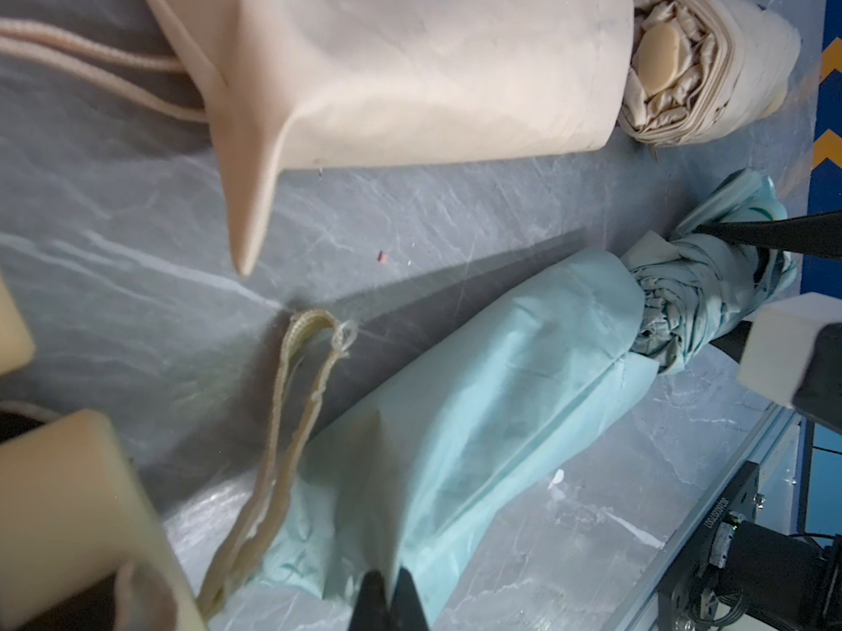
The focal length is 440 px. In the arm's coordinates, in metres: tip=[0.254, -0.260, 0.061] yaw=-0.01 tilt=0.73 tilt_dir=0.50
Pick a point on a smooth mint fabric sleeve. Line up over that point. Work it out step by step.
Smooth mint fabric sleeve: at (456, 421)
Spot straight below the gripper: (316, 527)
Offset right in the image ≈ 0.034 m
Offset up in the image ≈ 0.026 m
Image right, in the arm's axes = (cos(yaw), sin(yaw)) = (cos(-0.01), sin(-0.01)) = (1.000, -0.010)
Image up, in the arm's axes = (-sin(yaw), cos(yaw)) = (0.010, 1.000)
Move = offset right × image right + offset up × image up = 0.034 × (1.000, -0.010) + 0.026 × (0.010, 1.000) = (0.034, 0.026) m
Target = tip + move = (0.254, -0.260) + (0.034, 0.026) = (0.288, -0.234) m
Distance to move = √(0.034² + 0.026²) = 0.043 m
Lined up already (within 0.02 m)? 0.043 ≥ 0.02, so no
